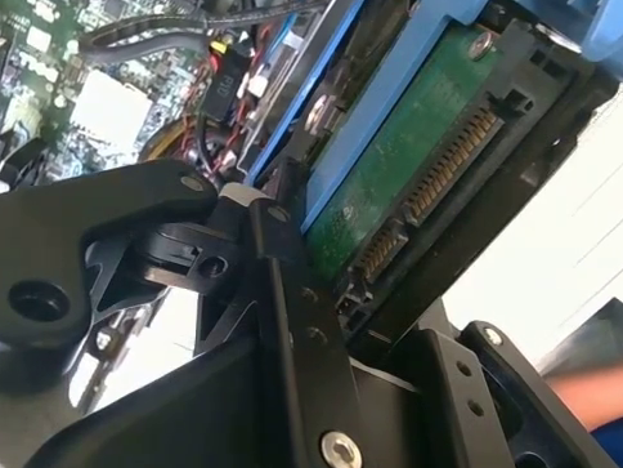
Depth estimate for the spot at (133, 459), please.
About 6.0 centimetres.

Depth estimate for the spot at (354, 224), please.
About 11.3 centimetres.

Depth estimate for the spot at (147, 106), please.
About 35.0 centimetres.

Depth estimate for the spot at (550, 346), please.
About 49.6 centimetres.

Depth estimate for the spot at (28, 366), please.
About 6.4 centimetres.

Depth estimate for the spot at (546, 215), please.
About 42.1 centimetres.

